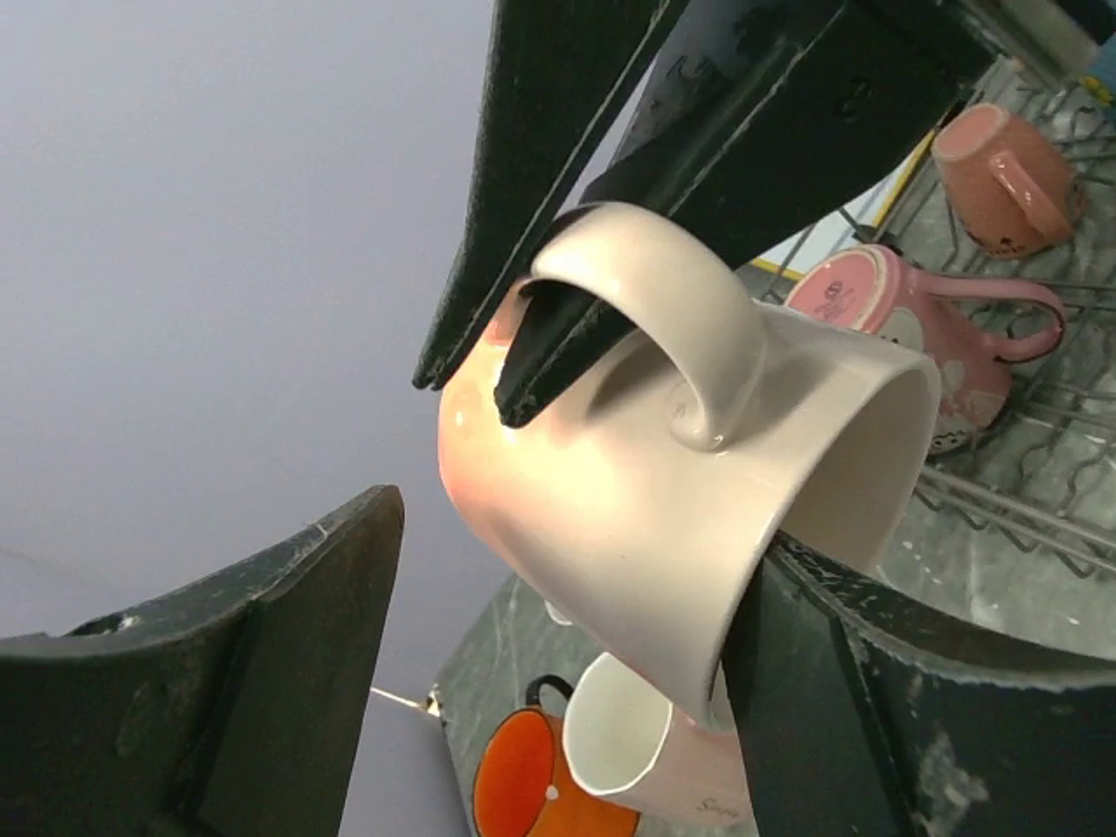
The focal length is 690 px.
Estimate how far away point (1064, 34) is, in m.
0.08
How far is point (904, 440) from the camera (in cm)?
15.3
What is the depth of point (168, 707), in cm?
6.4
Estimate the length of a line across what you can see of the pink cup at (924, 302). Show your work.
Real span ≈ 12.1 cm
Edges: (870, 246), (1008, 390)
Apparent span = √((1008 - 870)² + (390 - 246)²) = 199 px
